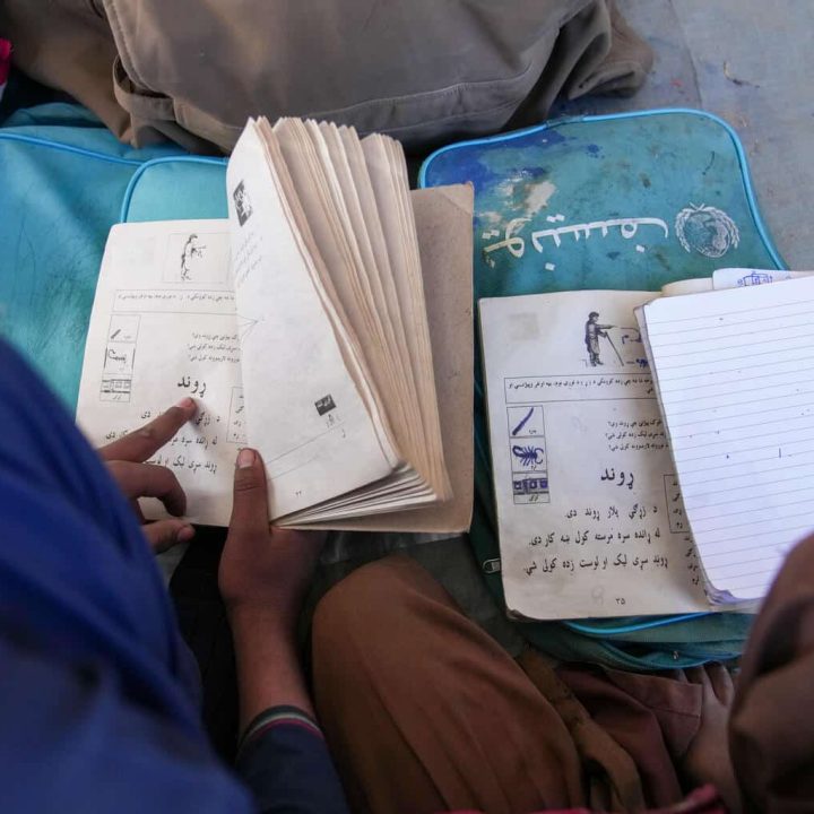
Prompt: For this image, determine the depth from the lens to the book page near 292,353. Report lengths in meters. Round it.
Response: 0.71 meters

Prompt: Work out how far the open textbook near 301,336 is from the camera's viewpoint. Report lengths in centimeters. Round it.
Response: 71 centimeters

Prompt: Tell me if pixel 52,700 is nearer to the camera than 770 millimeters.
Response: Yes

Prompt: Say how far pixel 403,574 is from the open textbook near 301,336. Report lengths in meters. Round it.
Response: 0.20 meters

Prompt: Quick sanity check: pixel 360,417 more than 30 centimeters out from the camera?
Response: Yes

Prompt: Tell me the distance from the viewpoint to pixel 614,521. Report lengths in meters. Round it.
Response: 0.80 meters

